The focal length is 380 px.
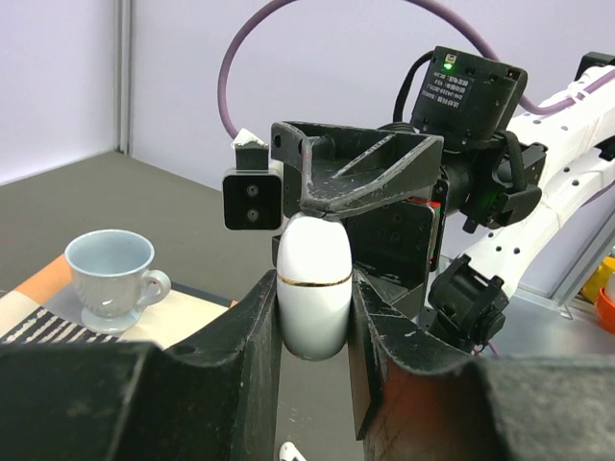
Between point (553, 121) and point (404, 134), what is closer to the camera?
point (404, 134)

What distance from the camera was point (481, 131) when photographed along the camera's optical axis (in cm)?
23.7

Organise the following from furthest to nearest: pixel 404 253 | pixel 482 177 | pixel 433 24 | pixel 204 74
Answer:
pixel 204 74 → pixel 433 24 → pixel 482 177 → pixel 404 253

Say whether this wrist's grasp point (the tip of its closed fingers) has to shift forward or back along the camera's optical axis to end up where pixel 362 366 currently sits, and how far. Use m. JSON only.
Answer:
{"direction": "back", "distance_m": 0.058}

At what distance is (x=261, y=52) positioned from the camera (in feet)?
2.375

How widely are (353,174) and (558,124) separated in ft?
0.930

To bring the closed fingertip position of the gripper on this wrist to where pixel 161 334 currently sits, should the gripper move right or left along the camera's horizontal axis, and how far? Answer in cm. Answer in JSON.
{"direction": "left", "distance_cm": 18.0}

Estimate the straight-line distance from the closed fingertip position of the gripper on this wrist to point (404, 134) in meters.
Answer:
0.079

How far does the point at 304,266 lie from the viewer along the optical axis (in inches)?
4.35

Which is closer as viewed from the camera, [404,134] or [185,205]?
[404,134]

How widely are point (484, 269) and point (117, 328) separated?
0.434 m

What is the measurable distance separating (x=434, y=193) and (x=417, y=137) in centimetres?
3.7

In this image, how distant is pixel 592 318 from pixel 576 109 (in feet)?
1.860

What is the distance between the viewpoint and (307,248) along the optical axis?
0.367ft

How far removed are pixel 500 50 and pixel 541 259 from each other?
15.89 inches

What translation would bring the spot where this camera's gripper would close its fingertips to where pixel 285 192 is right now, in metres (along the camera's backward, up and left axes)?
(-0.091, 0.044, 0.018)

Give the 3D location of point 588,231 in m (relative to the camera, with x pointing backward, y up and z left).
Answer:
(-0.692, -0.001, -0.515)

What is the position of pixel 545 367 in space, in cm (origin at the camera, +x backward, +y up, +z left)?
(-3.2, -1.2, -2.0)

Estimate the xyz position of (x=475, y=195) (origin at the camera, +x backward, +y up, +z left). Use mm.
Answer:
(-288, 27, -125)

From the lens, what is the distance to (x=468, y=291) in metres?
0.447

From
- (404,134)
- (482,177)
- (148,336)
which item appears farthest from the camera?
(148,336)

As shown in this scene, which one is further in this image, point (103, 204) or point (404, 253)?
point (103, 204)

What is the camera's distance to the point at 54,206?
60.8 centimetres

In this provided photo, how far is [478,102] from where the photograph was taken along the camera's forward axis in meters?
0.227

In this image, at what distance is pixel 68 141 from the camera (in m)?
0.753

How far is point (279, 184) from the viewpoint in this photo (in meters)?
0.240
